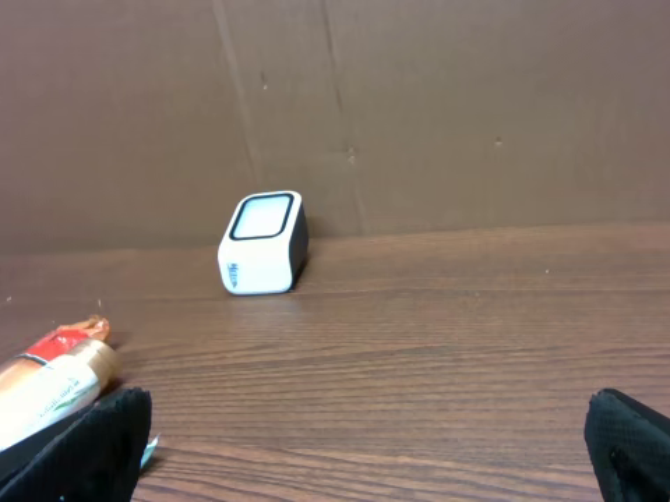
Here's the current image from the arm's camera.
Operator: How far away does the long packet located at (53, 378) sit from the point where this was shot? No need to be exact.
Robot: Around 371 mm.
Operator: Does the end effector need a leftward or rightward shift to align with the long packet located at (53, 378)?
Robot: It's left for the long packet located at (53, 378).
